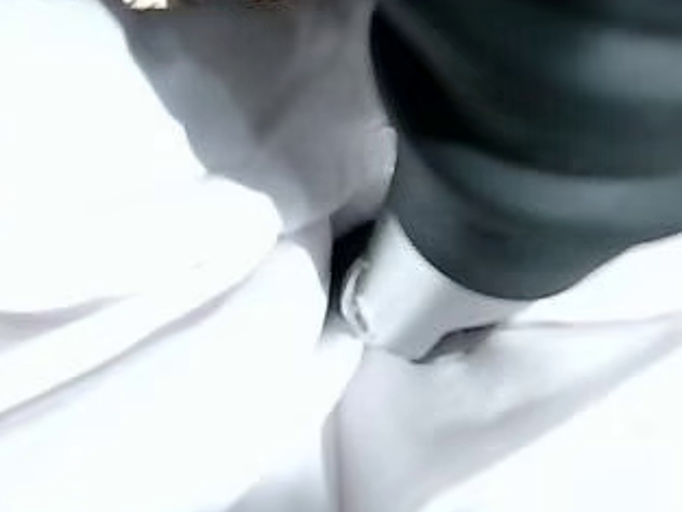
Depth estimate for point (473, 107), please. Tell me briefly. The scene depth at point (473, 107) is 7.1 cm.
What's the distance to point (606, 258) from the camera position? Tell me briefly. Measured from the camera, point (606, 258) is 8.5 cm away.
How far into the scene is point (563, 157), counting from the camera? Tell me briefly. From the lens, point (563, 157) is about 7.2 cm away.
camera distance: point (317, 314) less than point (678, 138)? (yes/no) No.
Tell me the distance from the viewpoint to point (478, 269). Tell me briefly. The camera is separated from point (478, 269) by 8.2 cm.
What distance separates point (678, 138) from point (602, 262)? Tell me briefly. The estimated distance from point (602, 262) to point (678, 138) is 2.1 cm.
